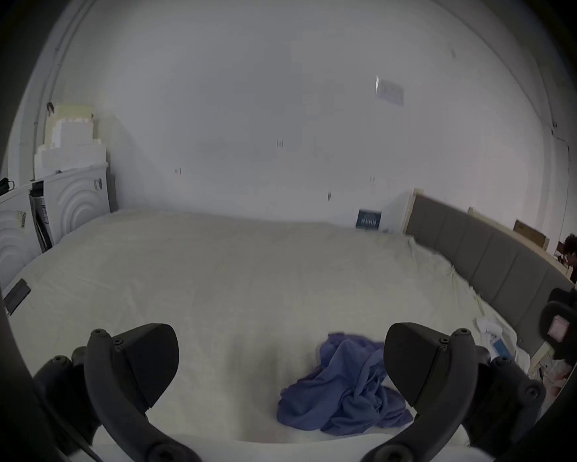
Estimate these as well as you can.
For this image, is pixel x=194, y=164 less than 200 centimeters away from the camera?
Yep.
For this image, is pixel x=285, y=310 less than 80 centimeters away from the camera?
Yep.
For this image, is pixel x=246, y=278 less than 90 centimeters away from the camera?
Yep.
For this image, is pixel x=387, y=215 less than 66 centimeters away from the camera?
Nope.
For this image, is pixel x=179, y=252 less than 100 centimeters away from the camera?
Yep.
